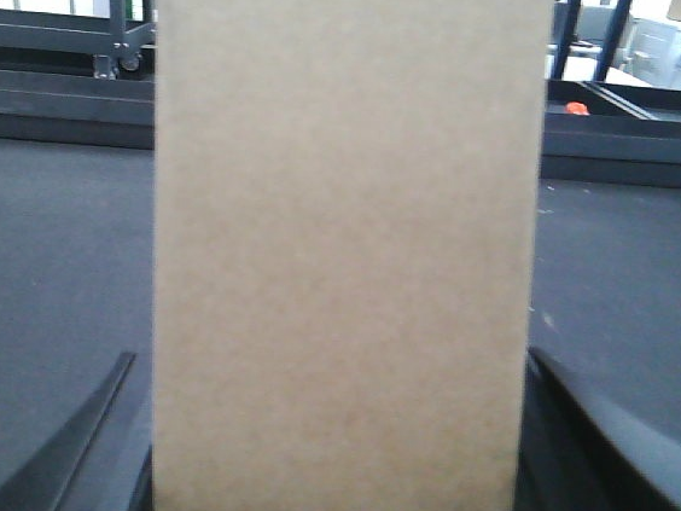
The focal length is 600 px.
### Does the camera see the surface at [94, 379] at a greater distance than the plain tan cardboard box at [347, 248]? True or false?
true

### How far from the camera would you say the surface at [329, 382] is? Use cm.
8.4cm

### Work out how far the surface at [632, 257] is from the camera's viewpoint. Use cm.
77.7cm

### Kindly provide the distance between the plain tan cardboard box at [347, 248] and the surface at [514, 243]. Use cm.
2.4cm

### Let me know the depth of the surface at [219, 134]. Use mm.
73mm

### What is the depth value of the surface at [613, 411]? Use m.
0.088m

